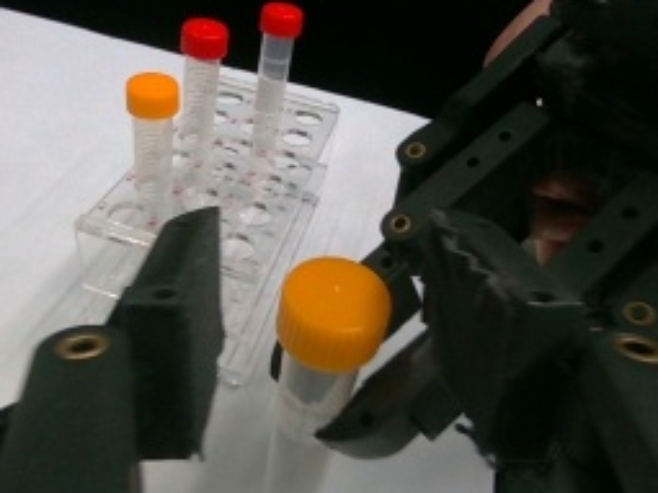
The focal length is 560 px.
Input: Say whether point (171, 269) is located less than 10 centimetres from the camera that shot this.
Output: Yep
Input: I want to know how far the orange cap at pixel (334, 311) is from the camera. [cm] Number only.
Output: 10.5
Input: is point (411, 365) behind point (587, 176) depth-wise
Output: Nope
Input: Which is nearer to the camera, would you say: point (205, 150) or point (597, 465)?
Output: point (597, 465)
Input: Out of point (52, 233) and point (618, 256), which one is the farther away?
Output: point (52, 233)
